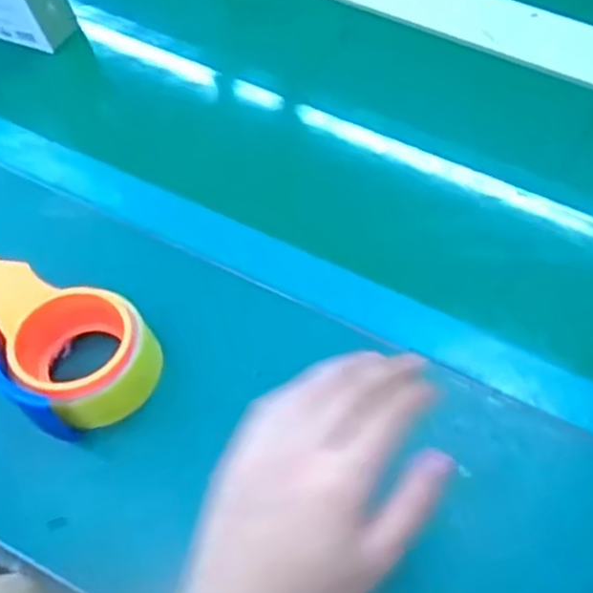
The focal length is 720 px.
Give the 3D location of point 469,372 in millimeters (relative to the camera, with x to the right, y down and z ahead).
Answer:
(134, 59, 533)

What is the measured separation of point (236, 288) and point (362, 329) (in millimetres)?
120

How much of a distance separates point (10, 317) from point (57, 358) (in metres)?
0.058

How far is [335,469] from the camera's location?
1.111 ft

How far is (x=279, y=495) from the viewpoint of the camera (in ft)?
1.106

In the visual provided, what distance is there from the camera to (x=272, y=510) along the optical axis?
0.336 m

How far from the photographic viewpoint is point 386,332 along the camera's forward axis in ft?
1.871

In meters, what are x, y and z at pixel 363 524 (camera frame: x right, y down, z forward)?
(0.033, 0.107, 0.333)

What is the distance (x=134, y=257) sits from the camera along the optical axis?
2.237 ft

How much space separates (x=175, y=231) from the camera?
66.0 cm

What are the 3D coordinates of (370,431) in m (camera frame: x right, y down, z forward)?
(0.038, 0.066, 0.347)

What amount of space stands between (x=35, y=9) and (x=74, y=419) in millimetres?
422

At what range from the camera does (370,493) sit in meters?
0.338

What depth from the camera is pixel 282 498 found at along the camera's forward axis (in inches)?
13.24

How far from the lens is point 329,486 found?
33.6cm
